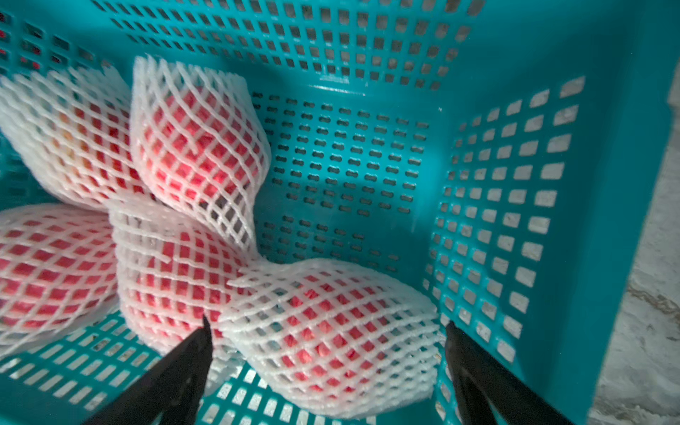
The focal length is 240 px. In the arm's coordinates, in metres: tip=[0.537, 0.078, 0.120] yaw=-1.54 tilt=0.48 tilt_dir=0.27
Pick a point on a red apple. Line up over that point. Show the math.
Red apple: at (323, 305)
Where the gripper would land: (338, 311)
Offset right in the picture: about -0.008 m
Offset up in the picture: about 0.002 m
Picture right, in the arm's axes = (cos(yaw), sin(yaw)) = (cos(-1.54), sin(-1.54)) = (0.031, -1.000)
Picture up, in the arm's axes = (-sin(yaw), cos(yaw)) = (1.000, 0.031)
Move = offset right * picture right + offset up * picture up = -0.008 * (0.031, -1.000) + 0.002 * (1.000, 0.031) = (0.002, 0.008) m
New position = tip + move = (0.537, 0.078) + (0.002, 0.008) = (0.539, 0.086) m
Length of the move = sqrt(0.002^2 + 0.008^2) = 0.008 m
Lined up before moving (within 0.02 m)? 0.008 < 0.02, so yes
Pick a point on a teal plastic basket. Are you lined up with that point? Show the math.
Teal plastic basket: at (515, 110)
Where the gripper would land: (338, 311)
Offset right in the picture: about 0.091 m
Offset up in the picture: about 0.098 m
Picture right, in the arm's axes = (cos(yaw), sin(yaw)) = (cos(-1.54), sin(-1.54)) = (0.031, -1.000)
Picture up, in the arm's axes = (-sin(yaw), cos(yaw)) = (1.000, 0.031)
Move = offset right * picture right + offset up * picture up = 0.091 * (0.031, -1.000) + 0.098 * (1.000, 0.031) = (0.101, -0.088) m
New position = tip + move = (0.537, 0.078) + (0.101, -0.088) = (0.638, -0.010) m
Length of the move = sqrt(0.101^2 + (-0.088)^2) = 0.134 m
Lined up (within 0.02 m)? 0.134 >= 0.02, so no
